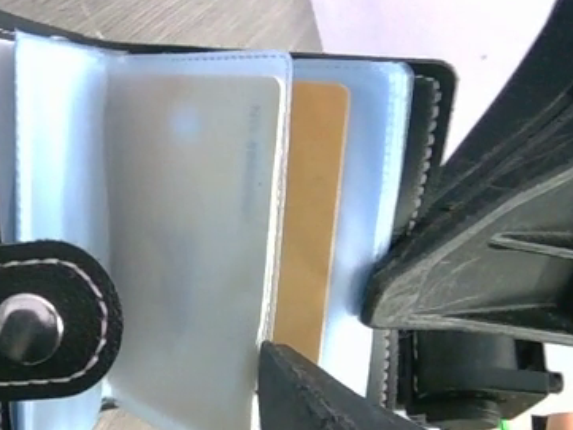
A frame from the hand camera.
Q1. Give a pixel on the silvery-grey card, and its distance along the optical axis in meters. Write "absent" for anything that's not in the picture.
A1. (196, 234), 0.136 metres

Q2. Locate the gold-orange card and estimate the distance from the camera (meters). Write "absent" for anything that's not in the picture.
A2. (311, 202), 0.154 metres

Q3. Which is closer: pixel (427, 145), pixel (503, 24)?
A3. Pixel (427, 145).

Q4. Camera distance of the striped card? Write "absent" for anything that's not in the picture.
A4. absent

